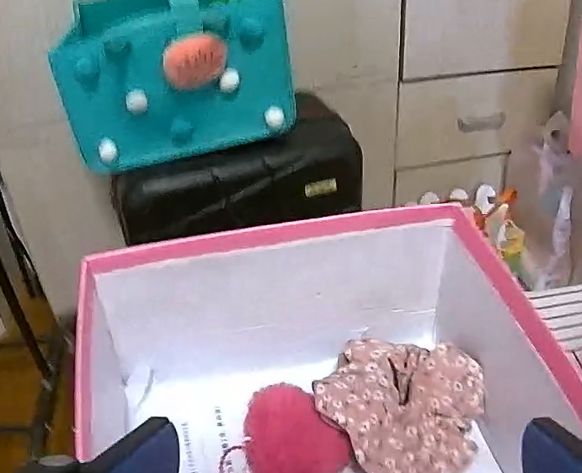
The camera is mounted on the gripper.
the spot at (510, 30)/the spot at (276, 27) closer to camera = spot at (276, 27)
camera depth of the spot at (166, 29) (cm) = 73
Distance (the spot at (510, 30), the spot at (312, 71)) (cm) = 38
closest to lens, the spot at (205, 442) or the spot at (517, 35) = spot at (205, 442)
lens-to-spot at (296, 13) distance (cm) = 96
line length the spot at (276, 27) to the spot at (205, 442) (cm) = 57
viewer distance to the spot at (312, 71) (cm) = 103
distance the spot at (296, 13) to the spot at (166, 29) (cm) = 30
